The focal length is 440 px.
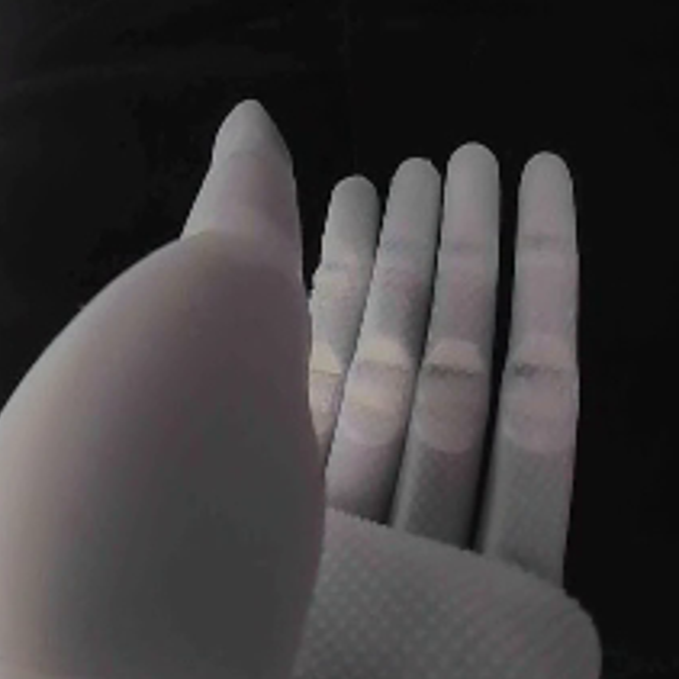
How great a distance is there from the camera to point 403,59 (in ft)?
1.811

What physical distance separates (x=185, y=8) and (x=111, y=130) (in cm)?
23.8

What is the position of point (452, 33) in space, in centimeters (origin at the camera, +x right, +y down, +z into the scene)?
(16.8, -32.2, 53.6)

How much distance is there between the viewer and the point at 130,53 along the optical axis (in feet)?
2.330

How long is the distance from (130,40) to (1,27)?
0.653m

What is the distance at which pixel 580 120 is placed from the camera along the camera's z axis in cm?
48.0

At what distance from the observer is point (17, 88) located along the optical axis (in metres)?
0.816

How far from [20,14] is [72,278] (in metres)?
0.794

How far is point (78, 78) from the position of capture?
0.746m

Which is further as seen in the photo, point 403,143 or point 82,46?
point 82,46

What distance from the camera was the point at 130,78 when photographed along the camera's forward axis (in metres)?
0.698

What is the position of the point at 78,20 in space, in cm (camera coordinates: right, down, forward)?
(-58.4, -60.6, 78.0)

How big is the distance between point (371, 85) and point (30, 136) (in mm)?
780

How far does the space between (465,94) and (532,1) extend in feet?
0.511

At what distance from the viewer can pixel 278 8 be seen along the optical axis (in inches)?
24.50

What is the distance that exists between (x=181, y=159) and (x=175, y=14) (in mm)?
272

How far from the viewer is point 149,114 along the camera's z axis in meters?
0.672

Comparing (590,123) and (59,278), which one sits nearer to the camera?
(590,123)

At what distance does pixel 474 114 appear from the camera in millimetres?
518

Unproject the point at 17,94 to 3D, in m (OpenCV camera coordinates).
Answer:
(-0.787, -0.496, 0.813)
